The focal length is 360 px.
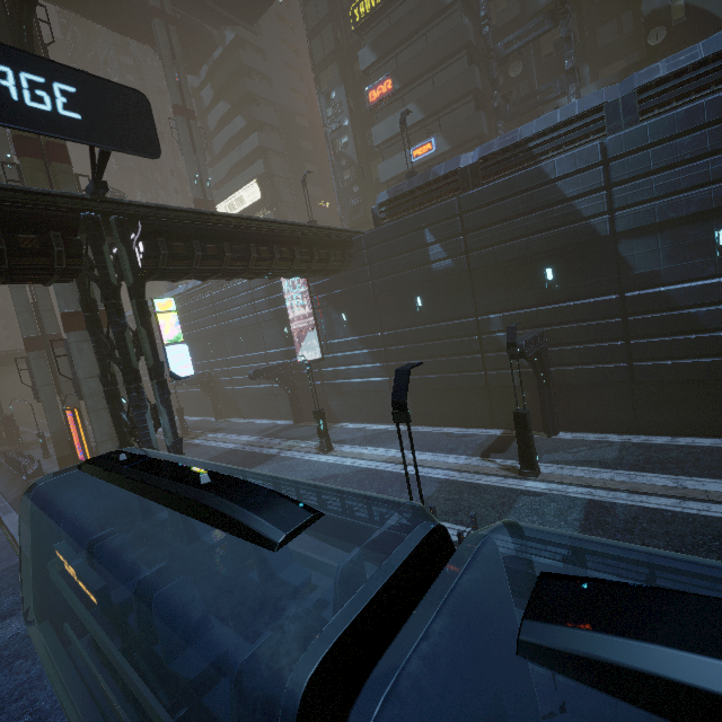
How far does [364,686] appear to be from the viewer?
6.33 ft

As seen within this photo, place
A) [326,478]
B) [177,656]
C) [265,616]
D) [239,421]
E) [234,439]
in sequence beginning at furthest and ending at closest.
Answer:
1. [239,421]
2. [234,439]
3. [326,478]
4. [265,616]
5. [177,656]

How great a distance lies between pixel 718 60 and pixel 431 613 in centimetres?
1913

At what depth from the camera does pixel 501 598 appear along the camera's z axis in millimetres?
3131

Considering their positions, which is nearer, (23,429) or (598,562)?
(598,562)

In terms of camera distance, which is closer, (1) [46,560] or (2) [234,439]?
(1) [46,560]

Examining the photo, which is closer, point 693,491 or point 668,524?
point 668,524

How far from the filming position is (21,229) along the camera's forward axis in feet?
35.1

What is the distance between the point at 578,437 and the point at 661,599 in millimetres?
16675

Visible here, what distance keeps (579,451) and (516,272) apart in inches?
327

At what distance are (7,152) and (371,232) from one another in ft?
90.0

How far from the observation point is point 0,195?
10.2 m

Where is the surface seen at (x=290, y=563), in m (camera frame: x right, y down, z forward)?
(-0.97, 2.78, 4.95)

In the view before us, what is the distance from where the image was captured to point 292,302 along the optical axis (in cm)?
2678

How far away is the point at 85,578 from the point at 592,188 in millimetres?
18520

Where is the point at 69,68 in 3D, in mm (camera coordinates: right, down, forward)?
(-7889, -7919, 9766)

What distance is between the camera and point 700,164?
1240 centimetres

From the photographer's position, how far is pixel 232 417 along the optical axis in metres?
35.4

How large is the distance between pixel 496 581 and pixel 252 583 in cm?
371

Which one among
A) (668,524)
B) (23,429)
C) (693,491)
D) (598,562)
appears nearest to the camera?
(598,562)

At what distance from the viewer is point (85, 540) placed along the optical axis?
6504mm

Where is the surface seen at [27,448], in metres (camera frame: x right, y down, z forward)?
(-37.14, 9.74, 40.22)

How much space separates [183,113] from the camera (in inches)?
1419
